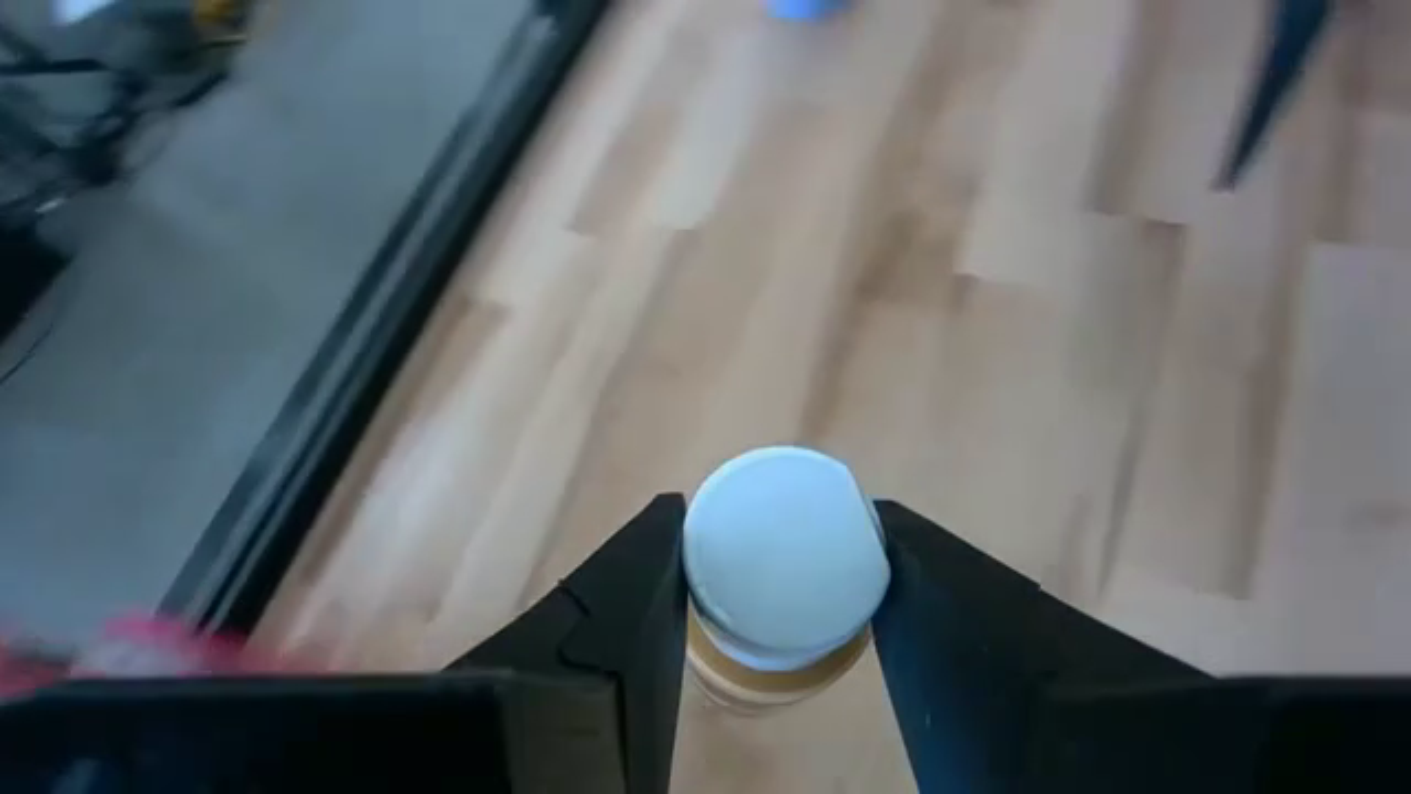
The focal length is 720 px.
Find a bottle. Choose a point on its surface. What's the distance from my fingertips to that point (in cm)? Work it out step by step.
Where the fingertips would meet: at (778, 528), depth ≈ 11.0 cm
Bottle: at (785, 561), depth ≈ 9.0 cm
Ahead = object depth − fingertip depth = 9.0 − 11.0 = -2.0 cm
Right of the fingertips ≈ -0.1 cm
Down from the fingertips ≈ 0.1 cm
Distance = √(ahead² + right² + down²) = √((-2.0)² + (-0.1)² + 0.1²) = 2.0 cm
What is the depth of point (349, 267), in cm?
173.4
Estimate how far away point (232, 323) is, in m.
1.768
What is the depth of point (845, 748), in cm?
26.3
